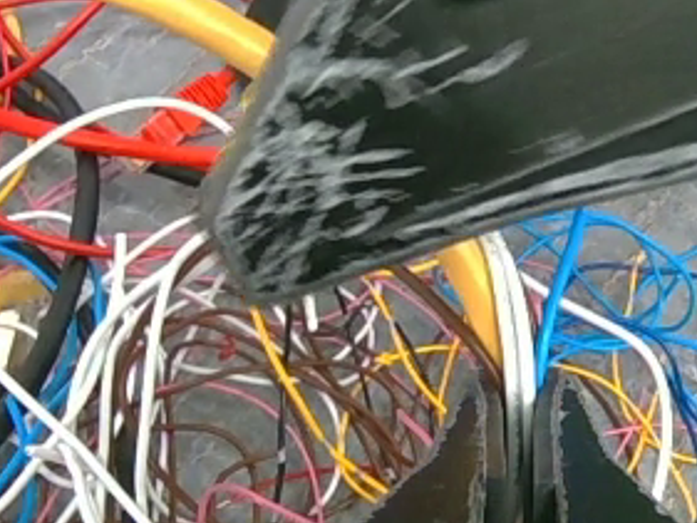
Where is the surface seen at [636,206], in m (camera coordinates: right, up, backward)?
(0.111, 0.021, -0.364)

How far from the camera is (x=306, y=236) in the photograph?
98 mm

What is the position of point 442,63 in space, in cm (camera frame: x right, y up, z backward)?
(0.9, 1.8, -9.1)

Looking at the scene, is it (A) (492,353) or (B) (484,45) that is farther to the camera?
(A) (492,353)

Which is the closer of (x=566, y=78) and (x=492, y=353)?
(x=566, y=78)

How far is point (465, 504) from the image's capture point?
0.302 feet

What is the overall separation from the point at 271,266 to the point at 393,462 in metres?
0.201

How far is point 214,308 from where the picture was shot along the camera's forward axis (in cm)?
30.8

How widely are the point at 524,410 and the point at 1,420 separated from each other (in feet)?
0.592

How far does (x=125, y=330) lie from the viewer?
27.8 cm

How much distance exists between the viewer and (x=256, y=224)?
9.7 centimetres

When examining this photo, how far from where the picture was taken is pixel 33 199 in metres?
0.330

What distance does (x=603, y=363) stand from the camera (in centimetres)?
32.2

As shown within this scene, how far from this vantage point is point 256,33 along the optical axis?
0.123m

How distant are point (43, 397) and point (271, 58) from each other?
20.3 centimetres

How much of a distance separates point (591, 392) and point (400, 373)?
64 millimetres
